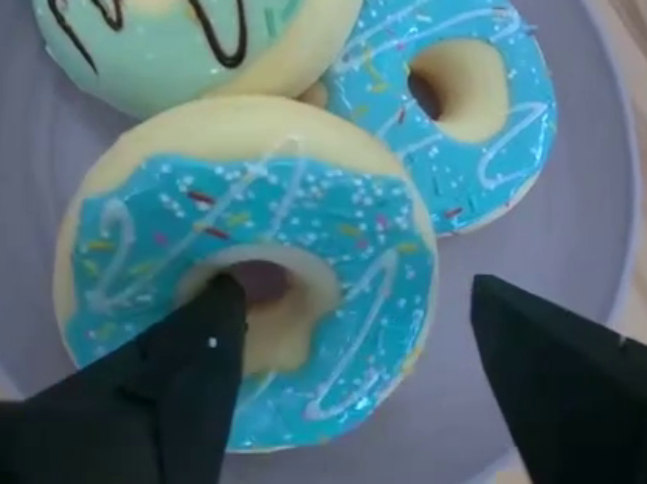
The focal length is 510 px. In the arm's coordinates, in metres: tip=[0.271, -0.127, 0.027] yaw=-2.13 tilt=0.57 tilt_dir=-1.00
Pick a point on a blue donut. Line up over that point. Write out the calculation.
Blue donut: pixel (432, 5)
Spot straight below the gripper: (358, 294)
Offset right in the image ≈ 0.025 m
Offset up in the image ≈ 0.077 m
Image right, in the arm's axes = (cos(yaw), sin(yaw)) = (cos(-2.13), sin(-2.13)) = (-0.531, -0.848)
Image up, in the arm's axes = (-sin(yaw), cos(yaw)) = (0.848, -0.531)
Move = offset right * image right + offset up * image up = 0.025 * (-0.531, -0.848) + 0.077 * (0.848, -0.531) = (0.052, -0.062) m
Target = tip + move = (0.271, -0.127) + (0.052, -0.062) = (0.323, -0.189) m
Distance to move = sqrt(0.052^2 + (-0.062)^2) = 0.081 m
Already lined up (within 0.02 m)? 0.081 >= 0.02, so no
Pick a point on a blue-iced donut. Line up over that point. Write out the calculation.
Blue-iced donut: pixel (273, 186)
Spot straight below the gripper: (358, 294)
Offset right in the image ≈ -0.022 m
Offset up in the image ≈ 0.019 m
Image right, in the arm's axes = (cos(yaw), sin(yaw)) = (cos(-2.13), sin(-2.13)) = (-0.531, -0.848)
Image up, in the arm's axes = (-sin(yaw), cos(yaw)) = (0.848, -0.531)
Move = offset right * image right + offset up * image up = -0.022 * (-0.531, -0.848) + 0.019 * (0.848, -0.531) = (0.028, 0.009) m
Target = tip + move = (0.271, -0.127) + (0.028, 0.009) = (0.299, -0.118) m
Distance to move = sqrt(0.028^2 + 0.009^2) = 0.029 m
Already lined up (within 0.02 m)? 0.029 >= 0.02, so no
